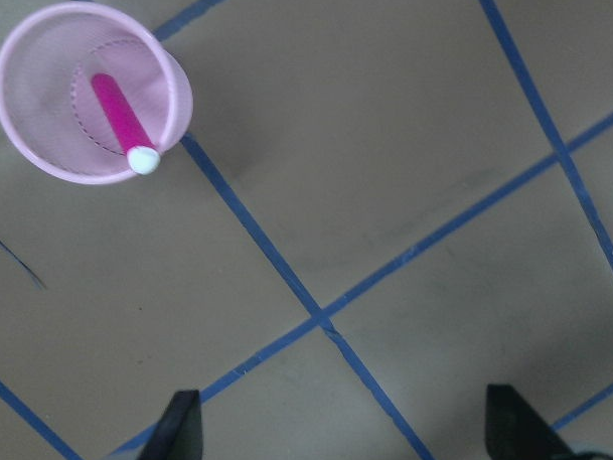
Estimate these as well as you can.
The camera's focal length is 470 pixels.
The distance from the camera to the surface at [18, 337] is 36.2 centimeters.
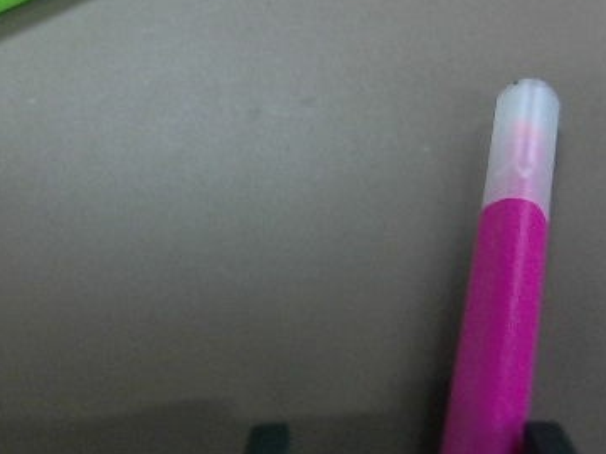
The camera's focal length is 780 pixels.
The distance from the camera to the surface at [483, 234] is 17.5 centimeters.
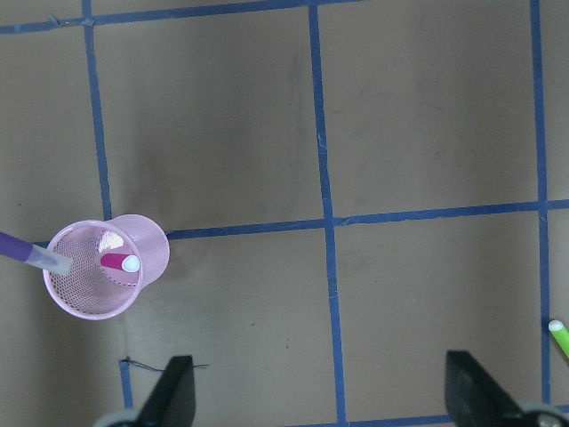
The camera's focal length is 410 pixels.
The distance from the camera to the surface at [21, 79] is 45.1 centimeters.
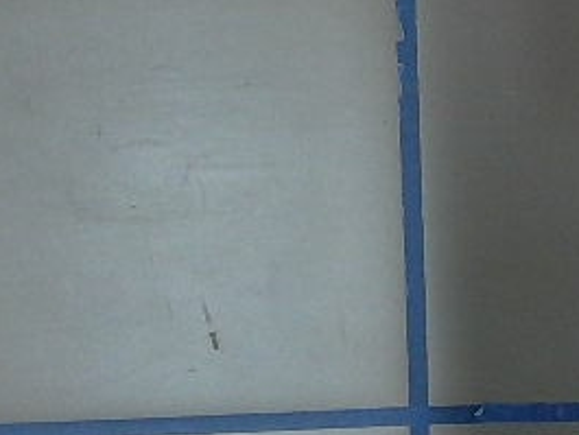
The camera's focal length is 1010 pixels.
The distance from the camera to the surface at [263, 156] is 50.5 centimeters.
